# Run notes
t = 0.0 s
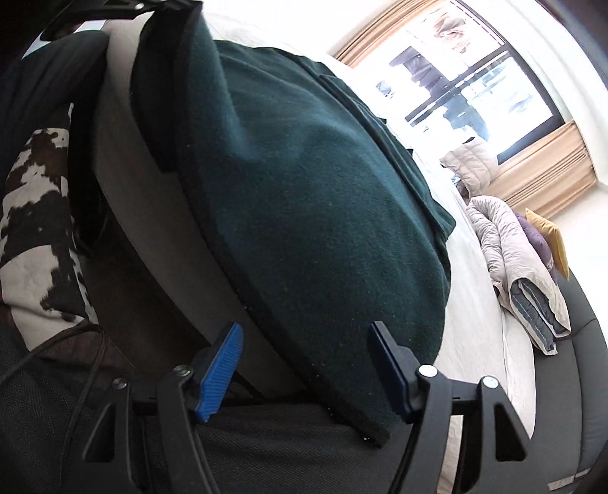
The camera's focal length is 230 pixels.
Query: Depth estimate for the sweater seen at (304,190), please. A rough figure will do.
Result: 6 inches
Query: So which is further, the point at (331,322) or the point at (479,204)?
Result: The point at (479,204)
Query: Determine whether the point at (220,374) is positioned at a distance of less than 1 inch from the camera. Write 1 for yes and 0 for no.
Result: 0
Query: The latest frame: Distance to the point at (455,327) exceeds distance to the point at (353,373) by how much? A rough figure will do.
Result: 5 inches
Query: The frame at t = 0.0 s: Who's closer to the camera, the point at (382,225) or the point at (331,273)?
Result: The point at (331,273)
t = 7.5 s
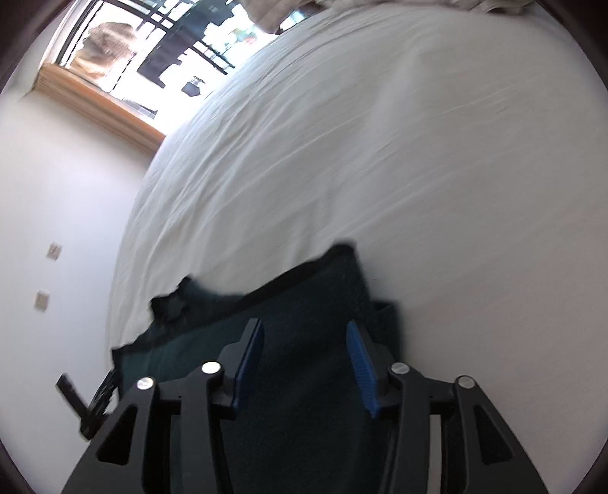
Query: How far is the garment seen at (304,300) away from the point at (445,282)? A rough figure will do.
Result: 4 inches
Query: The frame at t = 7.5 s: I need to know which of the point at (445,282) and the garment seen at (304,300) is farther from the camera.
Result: The garment seen at (304,300)
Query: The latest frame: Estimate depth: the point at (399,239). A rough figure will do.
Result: 6 inches
